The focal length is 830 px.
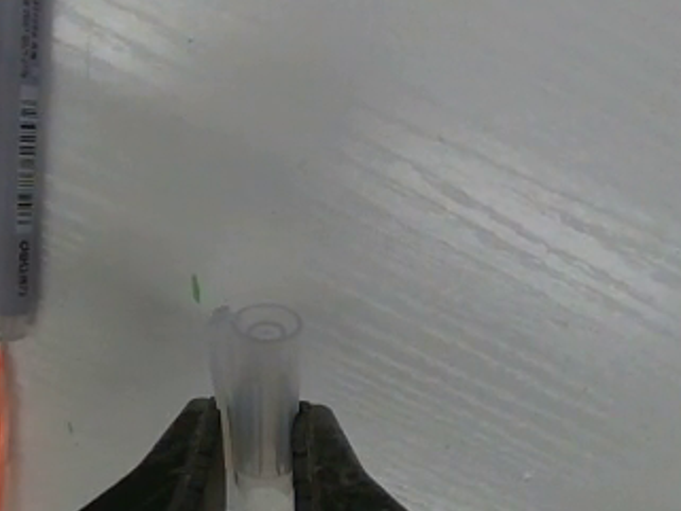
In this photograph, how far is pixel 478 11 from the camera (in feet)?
0.583

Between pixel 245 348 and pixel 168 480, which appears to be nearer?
pixel 168 480

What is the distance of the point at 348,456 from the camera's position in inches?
4.36

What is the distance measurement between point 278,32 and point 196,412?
0.267 ft

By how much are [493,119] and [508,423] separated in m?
0.070

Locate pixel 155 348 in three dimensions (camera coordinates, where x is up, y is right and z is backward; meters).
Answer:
(-0.020, -0.040, -0.178)

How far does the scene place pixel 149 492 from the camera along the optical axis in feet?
0.316

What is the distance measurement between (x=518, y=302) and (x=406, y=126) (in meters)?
0.047

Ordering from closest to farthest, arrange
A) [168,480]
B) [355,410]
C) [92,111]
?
[168,480]
[92,111]
[355,410]

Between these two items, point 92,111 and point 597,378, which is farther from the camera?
point 597,378

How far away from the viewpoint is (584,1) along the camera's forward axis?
0.595 feet

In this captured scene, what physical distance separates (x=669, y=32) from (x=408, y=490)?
117 millimetres

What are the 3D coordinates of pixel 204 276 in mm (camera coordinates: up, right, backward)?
(-5, -29, -177)

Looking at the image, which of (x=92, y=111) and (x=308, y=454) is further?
(x=92, y=111)

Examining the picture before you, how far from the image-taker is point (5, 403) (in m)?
0.174

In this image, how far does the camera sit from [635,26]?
18.4cm

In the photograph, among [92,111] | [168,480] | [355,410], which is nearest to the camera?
[168,480]

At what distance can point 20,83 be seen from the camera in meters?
0.157

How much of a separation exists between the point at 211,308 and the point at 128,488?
8.3 centimetres

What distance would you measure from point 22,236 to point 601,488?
146mm

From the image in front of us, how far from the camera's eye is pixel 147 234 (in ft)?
0.570

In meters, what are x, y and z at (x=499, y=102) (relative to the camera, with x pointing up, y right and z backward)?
(0.032, 0.034, -0.182)

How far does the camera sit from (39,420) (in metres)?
0.176
